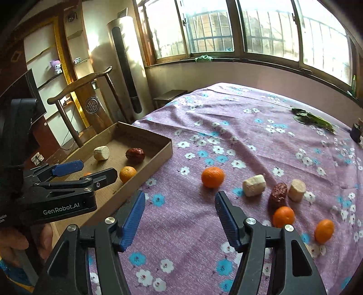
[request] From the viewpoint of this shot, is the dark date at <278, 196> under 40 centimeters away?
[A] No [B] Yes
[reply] B
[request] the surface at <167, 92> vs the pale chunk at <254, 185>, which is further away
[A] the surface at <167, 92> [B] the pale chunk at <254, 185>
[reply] A
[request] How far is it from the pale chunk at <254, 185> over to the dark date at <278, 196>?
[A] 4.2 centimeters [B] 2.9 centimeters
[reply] A
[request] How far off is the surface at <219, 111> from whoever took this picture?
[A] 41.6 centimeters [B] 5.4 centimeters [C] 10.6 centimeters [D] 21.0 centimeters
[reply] A
